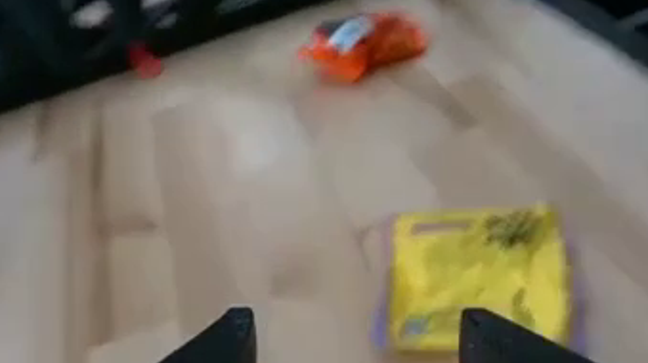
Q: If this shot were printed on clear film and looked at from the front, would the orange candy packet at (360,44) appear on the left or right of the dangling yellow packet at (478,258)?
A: left
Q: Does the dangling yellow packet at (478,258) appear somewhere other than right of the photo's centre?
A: no
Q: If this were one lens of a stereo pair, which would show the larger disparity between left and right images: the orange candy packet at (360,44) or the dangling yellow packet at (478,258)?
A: the dangling yellow packet
